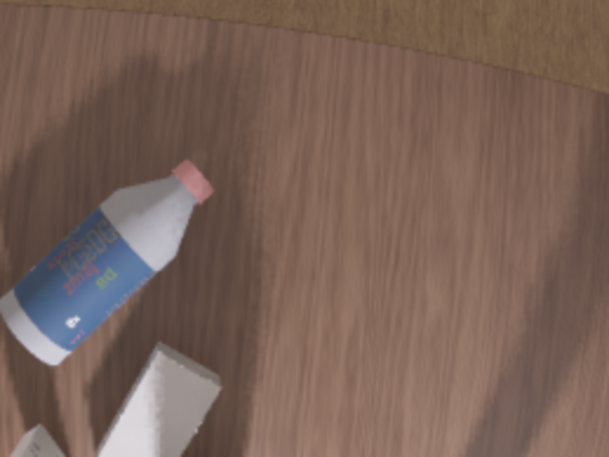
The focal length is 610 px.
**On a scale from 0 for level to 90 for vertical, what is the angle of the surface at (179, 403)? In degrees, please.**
0°.

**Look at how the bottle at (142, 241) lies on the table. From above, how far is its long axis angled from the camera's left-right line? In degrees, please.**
41°.

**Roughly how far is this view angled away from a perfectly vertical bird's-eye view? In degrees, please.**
12°.

